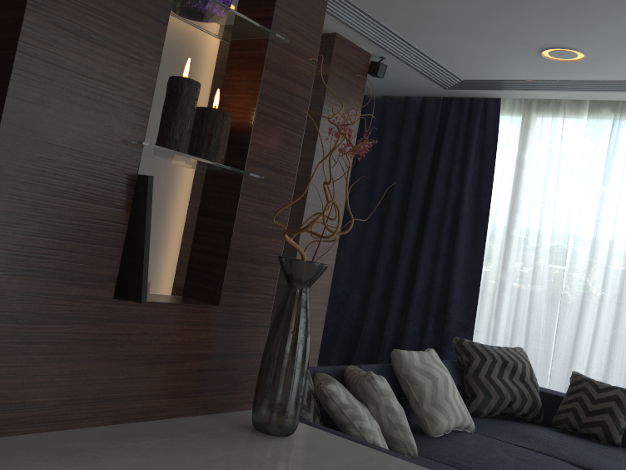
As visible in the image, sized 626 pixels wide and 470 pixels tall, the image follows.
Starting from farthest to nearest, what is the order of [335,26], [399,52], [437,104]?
[437,104]
[399,52]
[335,26]

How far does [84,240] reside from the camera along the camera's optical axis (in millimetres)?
1202

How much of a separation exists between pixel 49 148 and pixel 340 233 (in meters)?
0.51

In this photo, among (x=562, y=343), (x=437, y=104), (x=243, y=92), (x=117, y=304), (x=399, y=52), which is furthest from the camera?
(x=437, y=104)

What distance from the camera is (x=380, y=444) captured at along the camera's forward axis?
2990mm

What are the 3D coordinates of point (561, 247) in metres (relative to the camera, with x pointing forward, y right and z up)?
(5.50, 1.83, -0.09)

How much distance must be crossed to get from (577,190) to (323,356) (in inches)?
99.0

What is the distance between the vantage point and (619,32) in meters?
3.93

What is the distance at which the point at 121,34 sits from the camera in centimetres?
120

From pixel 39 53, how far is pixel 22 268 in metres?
0.33

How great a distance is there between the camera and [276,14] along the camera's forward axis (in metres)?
1.51

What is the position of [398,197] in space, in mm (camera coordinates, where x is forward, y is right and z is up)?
(6197, 715, 314)

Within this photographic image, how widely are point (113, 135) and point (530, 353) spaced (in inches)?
190

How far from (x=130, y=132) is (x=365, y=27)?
11.6ft

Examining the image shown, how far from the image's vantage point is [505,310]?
5.69 m

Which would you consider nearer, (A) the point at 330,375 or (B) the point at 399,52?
(A) the point at 330,375

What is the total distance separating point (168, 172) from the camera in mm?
5296

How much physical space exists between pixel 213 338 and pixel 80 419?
0.33 meters

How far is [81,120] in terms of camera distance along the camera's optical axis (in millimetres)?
1162

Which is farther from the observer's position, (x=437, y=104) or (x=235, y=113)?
(x=437, y=104)

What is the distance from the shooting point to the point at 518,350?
4.87m

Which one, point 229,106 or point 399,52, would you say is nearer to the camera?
point 229,106

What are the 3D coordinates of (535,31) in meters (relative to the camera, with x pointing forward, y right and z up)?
(4.11, 1.25, 1.15)
